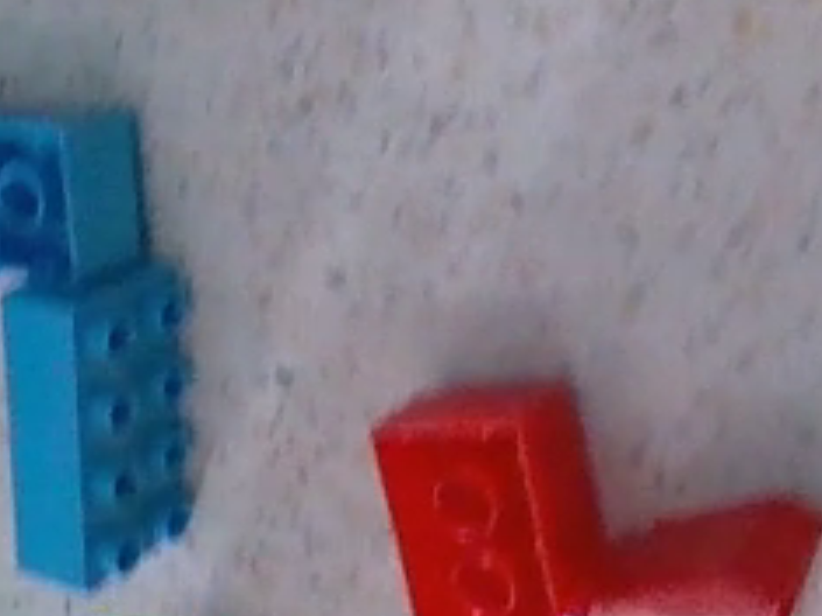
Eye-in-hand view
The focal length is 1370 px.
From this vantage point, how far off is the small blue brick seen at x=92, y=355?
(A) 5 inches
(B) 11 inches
(B)
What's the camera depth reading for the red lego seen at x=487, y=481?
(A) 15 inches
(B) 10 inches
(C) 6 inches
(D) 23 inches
(B)
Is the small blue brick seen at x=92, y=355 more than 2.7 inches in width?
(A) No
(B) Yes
(A)
